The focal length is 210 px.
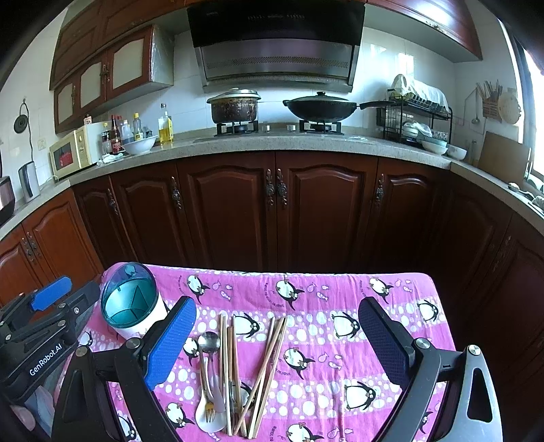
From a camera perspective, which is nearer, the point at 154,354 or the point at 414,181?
the point at 154,354

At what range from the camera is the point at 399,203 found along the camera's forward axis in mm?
784

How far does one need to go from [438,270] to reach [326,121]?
3.007 ft

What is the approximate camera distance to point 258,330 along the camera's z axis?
370mm

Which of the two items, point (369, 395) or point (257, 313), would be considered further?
point (257, 313)

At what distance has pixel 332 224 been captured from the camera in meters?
0.859

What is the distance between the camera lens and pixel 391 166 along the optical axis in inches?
27.55

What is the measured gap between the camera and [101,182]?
0.755 meters

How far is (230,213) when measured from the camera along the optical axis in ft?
2.794

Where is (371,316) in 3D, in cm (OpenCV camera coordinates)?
(5.0, 3.8, 9.5)

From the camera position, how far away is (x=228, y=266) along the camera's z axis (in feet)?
3.320

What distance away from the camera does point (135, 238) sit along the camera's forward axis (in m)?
0.942

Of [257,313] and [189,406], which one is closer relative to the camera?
[189,406]

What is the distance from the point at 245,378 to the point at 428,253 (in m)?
1.085

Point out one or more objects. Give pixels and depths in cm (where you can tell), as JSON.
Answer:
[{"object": "pink penguin cloth", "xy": [323, 306], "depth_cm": 38.6}, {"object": "counter", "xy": [272, 141], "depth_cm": 67.1}, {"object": "steel spoon", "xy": [207, 342], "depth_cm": 34.4}, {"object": "white spoon", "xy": [209, 423]}, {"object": "teal-rimmed white utensil holder", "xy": [131, 303], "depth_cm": 31.8}]

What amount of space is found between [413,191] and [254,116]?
0.790 m

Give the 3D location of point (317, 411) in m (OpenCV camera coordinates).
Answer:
(0.065, 0.255, 0.233)

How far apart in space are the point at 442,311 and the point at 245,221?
763mm
